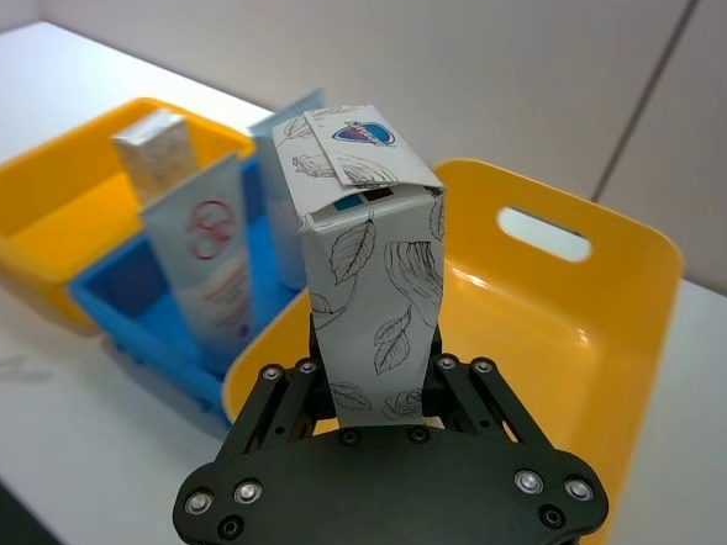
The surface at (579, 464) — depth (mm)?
about 112 mm
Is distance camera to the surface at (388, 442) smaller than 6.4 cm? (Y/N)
N
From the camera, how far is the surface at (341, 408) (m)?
about 0.148 m
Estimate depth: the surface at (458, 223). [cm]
about 42.4 cm
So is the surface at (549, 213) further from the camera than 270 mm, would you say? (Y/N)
Y
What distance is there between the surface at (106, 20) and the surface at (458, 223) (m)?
about 0.679 m
